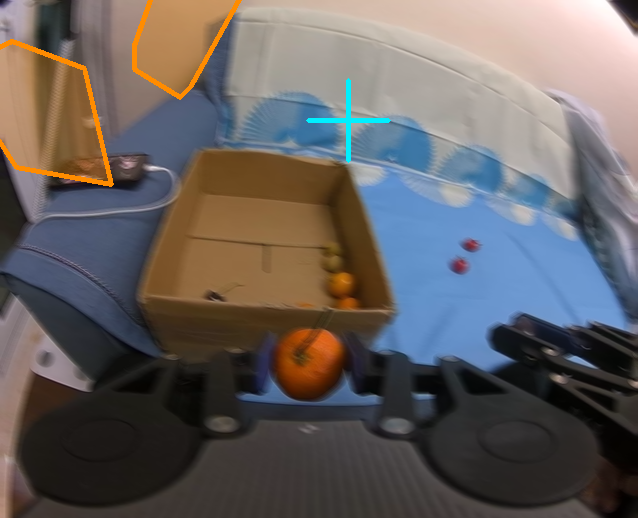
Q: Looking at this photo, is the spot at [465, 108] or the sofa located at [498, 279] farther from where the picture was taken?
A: The spot at [465, 108].
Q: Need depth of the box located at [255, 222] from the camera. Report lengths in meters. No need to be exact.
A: Approximately 0.53 m.
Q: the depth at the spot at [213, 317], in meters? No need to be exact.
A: Approximately 0.30 m.
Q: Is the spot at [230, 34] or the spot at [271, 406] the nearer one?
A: The spot at [271, 406].
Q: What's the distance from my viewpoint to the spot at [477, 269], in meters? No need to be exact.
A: Approximately 0.60 m.
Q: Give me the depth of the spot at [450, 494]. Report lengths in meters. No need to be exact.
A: Approximately 0.04 m.
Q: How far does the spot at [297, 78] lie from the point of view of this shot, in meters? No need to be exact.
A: Approximately 0.67 m.
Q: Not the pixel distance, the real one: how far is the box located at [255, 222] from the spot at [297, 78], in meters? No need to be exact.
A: Approximately 0.44 m.
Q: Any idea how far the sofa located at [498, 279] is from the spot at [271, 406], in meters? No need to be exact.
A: Approximately 0.56 m.
